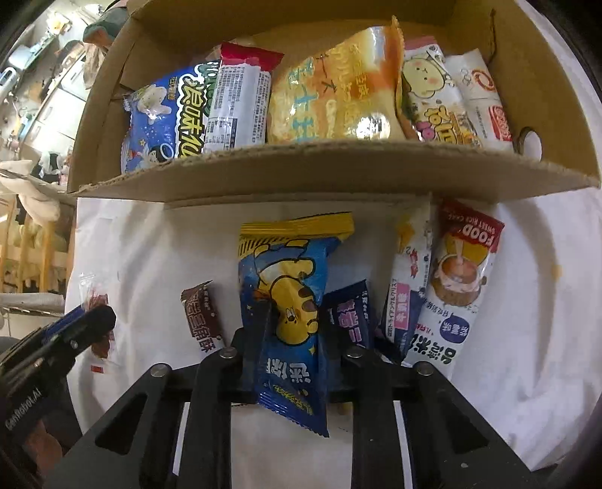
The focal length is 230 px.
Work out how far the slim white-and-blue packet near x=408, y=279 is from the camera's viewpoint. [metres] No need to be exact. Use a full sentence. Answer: Looking through the camera, the slim white-and-blue packet near x=408, y=279 is about 0.10 m away.
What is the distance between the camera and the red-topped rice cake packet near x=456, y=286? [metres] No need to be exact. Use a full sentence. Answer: By my estimate, the red-topped rice cake packet near x=456, y=286 is 0.09 m from the camera.
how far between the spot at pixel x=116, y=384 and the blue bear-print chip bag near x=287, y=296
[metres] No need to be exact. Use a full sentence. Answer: Taking depth into account, the spot at pixel x=116, y=384 and the blue bear-print chip bag near x=287, y=296 are 0.25 m apart.
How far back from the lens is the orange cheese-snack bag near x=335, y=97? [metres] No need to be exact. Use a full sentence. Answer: The orange cheese-snack bag near x=335, y=97 appears at a camera distance of 0.10 m.
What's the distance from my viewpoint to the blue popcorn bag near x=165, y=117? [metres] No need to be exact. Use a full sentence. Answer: The blue popcorn bag near x=165, y=117 sits 0.11 m from the camera.
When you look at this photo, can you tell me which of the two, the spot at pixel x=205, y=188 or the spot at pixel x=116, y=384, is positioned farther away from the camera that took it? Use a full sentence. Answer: When the spot at pixel x=205, y=188 and the spot at pixel x=116, y=384 are compared by camera distance, the farther is the spot at pixel x=116, y=384.
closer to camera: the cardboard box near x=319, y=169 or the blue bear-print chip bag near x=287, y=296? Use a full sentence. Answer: Looking at the cardboard box near x=319, y=169 and the blue bear-print chip bag near x=287, y=296, what sits nearer the lens is the cardboard box.
